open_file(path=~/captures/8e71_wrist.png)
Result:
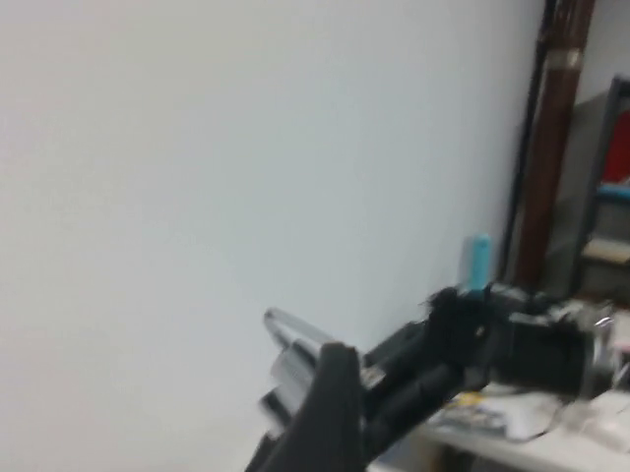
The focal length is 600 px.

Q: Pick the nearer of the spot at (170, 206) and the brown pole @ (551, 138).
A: spot at (170, 206)
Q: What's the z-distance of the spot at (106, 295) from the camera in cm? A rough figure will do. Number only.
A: 66
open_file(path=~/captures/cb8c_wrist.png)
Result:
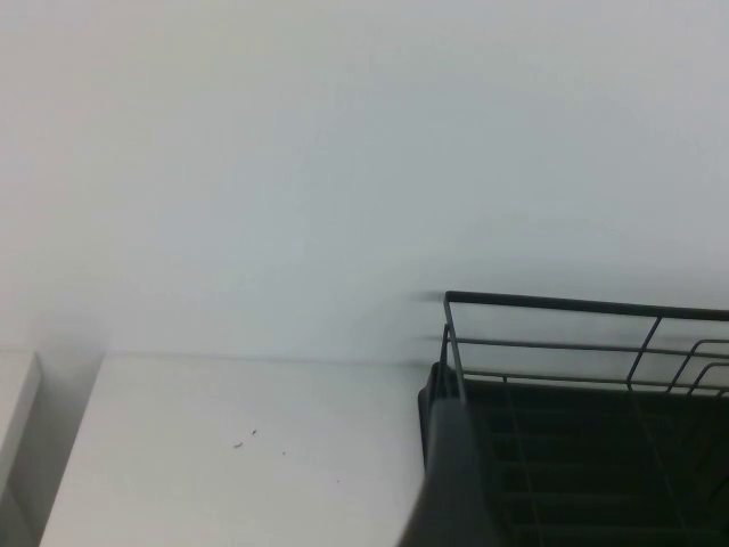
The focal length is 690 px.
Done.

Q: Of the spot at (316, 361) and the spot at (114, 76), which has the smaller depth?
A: spot at (114, 76)
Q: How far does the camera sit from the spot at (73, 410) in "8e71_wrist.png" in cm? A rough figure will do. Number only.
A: 64
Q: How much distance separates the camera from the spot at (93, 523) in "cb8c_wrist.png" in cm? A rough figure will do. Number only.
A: 55
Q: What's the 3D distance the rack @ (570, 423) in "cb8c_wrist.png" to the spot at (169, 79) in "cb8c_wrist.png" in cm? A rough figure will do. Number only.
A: 46
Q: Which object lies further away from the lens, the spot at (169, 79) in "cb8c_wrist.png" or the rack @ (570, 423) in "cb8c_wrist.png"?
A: rack @ (570, 423) in "cb8c_wrist.png"
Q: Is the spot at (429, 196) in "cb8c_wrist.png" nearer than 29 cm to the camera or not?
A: nope
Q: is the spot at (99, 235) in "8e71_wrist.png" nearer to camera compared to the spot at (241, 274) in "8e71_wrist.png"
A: yep
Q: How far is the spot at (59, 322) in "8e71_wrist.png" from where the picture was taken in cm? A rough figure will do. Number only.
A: 61
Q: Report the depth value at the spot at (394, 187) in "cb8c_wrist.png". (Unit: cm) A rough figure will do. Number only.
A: 54
